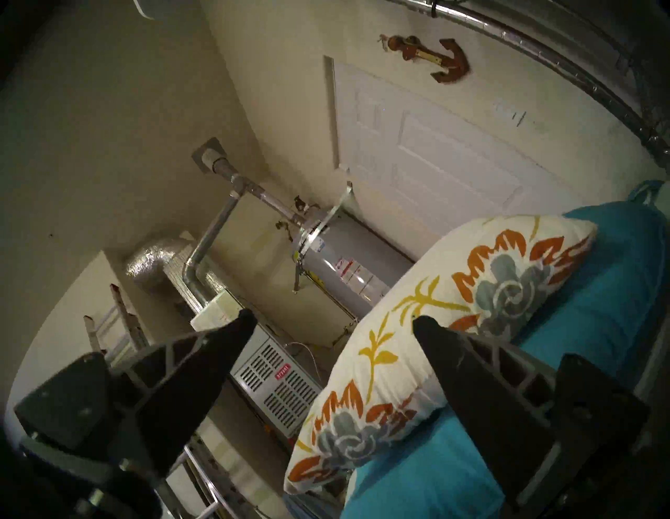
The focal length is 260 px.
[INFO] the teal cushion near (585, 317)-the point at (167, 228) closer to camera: The teal cushion near (585, 317).
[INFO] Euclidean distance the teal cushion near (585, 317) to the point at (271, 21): 1.7 meters.
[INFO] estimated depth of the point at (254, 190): 2.3 meters.
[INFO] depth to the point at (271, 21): 1.2 meters.
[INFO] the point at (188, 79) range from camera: 1.7 meters.
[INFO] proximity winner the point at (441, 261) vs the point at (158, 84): The point at (441, 261).
